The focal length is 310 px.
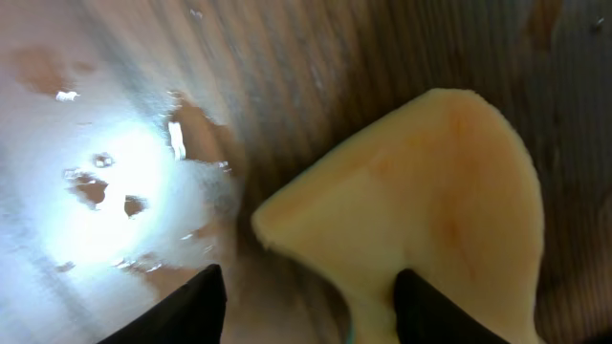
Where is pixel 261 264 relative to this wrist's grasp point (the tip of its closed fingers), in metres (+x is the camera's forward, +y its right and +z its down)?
(0.015, -0.016, -0.001)

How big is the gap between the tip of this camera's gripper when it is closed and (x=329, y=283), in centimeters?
2.5

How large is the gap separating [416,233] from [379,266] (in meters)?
0.015

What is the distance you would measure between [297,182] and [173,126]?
0.136 feet

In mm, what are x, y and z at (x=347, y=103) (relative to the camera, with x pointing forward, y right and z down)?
(99, 12, -22)

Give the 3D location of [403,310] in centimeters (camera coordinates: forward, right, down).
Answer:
(8.5, 2.6, 3.8)

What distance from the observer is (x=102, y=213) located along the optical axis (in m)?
0.096

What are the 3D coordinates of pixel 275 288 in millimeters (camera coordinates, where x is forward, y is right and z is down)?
(114, -12, 43)

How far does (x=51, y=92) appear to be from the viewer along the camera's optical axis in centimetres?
8.4

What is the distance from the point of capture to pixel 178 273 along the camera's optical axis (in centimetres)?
10.6

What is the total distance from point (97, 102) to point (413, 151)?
0.092 meters

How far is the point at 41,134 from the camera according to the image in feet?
0.286

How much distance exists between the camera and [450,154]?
0.093 metres

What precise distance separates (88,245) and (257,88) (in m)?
0.074

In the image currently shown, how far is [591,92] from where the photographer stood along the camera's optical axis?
0.112 m

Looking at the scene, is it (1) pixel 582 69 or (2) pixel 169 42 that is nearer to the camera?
(2) pixel 169 42

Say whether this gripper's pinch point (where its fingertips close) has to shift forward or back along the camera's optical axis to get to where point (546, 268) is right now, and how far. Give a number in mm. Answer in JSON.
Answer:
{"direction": "forward", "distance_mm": 38}

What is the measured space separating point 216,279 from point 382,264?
0.049 metres

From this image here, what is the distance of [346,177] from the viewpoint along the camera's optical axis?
90 mm

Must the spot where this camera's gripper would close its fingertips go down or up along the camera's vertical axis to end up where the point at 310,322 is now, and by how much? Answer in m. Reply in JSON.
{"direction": "down", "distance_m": 0.025}

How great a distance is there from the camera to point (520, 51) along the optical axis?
0.337 feet

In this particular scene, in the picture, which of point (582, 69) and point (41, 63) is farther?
point (582, 69)

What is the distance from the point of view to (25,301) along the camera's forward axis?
101 mm

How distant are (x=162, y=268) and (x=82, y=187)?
36 mm
